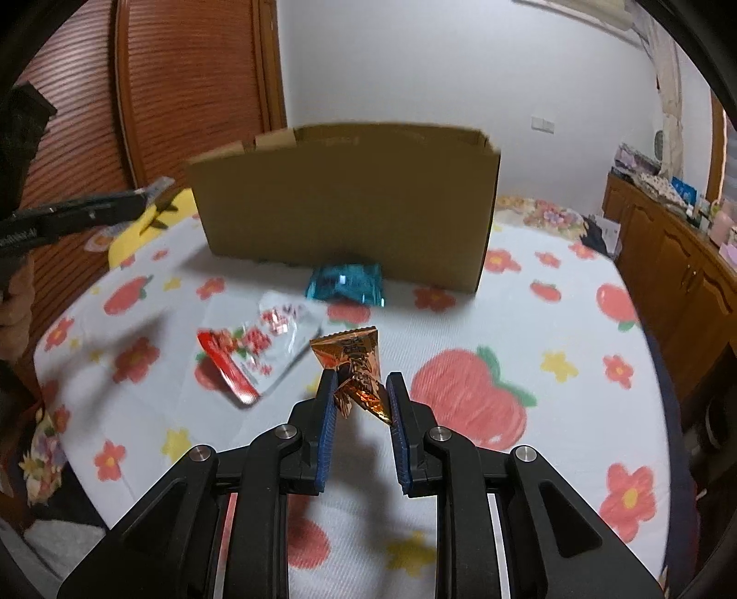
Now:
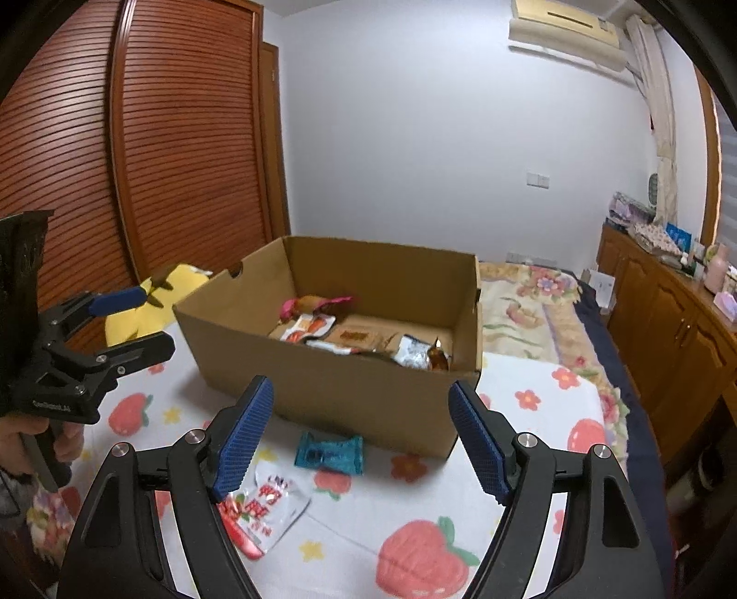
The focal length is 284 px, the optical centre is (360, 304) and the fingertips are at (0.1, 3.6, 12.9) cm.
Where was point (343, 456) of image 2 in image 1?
[359, 283]
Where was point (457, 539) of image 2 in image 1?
[503, 373]
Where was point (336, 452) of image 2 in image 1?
[350, 278]
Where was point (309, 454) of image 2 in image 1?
[321, 283]
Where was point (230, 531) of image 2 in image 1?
[222, 367]
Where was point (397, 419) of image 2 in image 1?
[420, 226]
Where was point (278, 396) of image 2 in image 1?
[287, 237]
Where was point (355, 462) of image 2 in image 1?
[373, 292]
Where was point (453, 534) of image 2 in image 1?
[498, 367]
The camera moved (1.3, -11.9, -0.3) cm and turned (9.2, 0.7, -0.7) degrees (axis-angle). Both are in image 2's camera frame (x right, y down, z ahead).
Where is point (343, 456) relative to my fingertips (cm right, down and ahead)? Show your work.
Same point in image 1: (359, 283)
Lens distortion: too large to triangulate
Depth ≈ 23.2 cm
Right of the camera ≈ -1.6 cm
Down from the camera ≈ 13.7 cm
Offset = (right, down, depth) − fingertips = (-1.6, 13.7, 23.2) − (0.1, 3.6, 12.9) = (-1.7, 10.1, 10.3) cm
Between the fingers? no
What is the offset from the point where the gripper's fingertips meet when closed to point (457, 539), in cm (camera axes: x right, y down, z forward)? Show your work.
Same point in image 1: (503, 373)
Lens distortion: too large to triangulate
Depth ≈ 16.2 cm
Right of the camera ≈ 7.8 cm
Down from the camera ≈ 19.1 cm
Offset = (right, down, depth) − fingertips = (7.8, 19.1, 16.2) − (0.1, 3.6, 12.9) = (7.7, 15.5, 3.3) cm
Between the fingers? no
